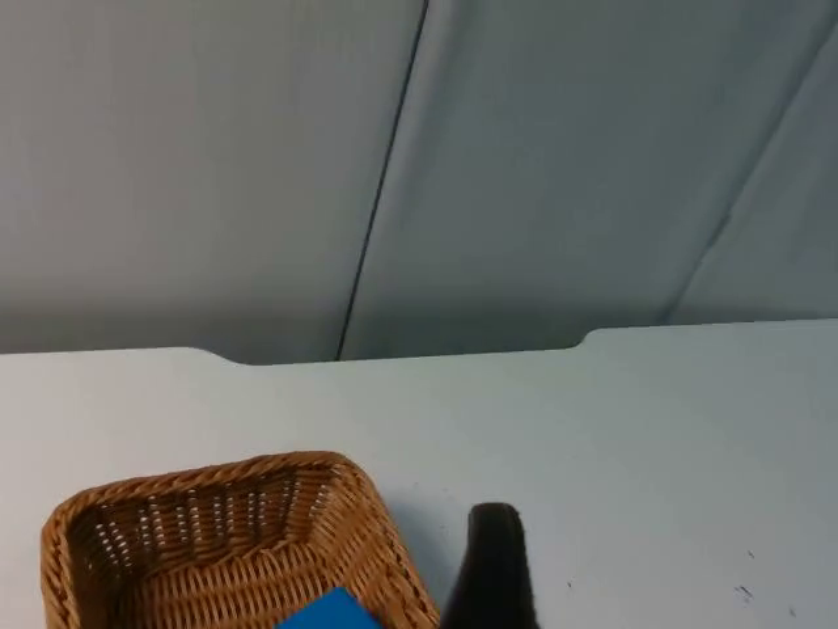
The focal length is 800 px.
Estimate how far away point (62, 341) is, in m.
0.71
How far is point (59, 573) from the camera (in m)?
0.44
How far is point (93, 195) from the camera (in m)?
0.63
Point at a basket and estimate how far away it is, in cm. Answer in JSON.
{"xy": [223, 547], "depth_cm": 53.1}
